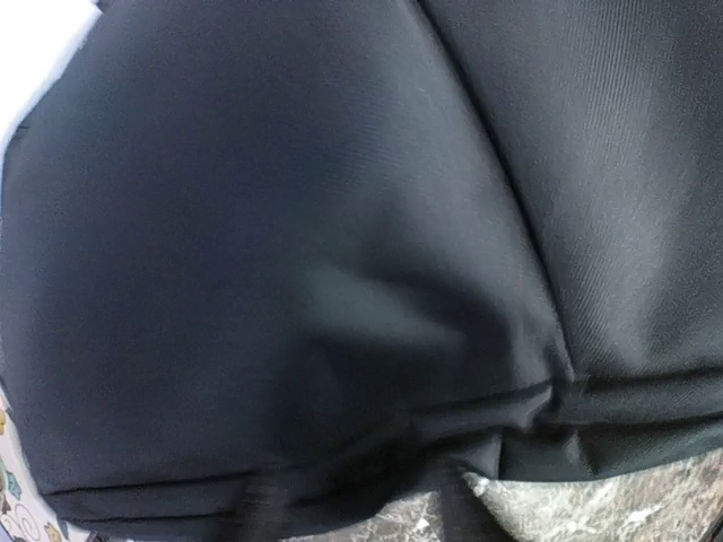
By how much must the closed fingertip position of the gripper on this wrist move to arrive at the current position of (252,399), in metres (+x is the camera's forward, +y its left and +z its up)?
(0.087, 0.051, -0.008)

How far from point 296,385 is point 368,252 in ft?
0.24

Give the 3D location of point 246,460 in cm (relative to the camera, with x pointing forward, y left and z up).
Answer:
(17.5, 5.3, -9.4)

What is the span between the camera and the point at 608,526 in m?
0.18

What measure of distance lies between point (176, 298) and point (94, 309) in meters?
0.06

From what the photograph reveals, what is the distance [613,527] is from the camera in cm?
17.6

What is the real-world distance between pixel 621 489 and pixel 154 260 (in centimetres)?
31.1

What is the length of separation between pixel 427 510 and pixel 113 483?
0.19 metres

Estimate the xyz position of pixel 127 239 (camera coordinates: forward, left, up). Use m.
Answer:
(0.188, 0.123, 0.018)

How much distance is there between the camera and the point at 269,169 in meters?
0.18

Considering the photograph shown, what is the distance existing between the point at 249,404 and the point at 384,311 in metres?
0.08

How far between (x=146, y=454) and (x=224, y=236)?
5.05 inches

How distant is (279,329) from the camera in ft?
0.59

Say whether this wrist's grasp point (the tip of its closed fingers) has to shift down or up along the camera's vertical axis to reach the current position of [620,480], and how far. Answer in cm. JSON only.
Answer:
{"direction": "down", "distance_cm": 7.7}

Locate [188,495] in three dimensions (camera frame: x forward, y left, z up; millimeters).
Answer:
(173, 88, -120)

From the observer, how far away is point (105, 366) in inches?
7.19

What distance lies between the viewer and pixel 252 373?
0.18 meters

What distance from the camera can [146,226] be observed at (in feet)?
0.61

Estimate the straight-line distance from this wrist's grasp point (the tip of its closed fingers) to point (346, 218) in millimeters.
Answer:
115

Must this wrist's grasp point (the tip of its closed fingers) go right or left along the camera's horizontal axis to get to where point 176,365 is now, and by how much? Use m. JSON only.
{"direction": "left", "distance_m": 0.092}

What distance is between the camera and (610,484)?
179 mm

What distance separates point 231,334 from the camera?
0.18m
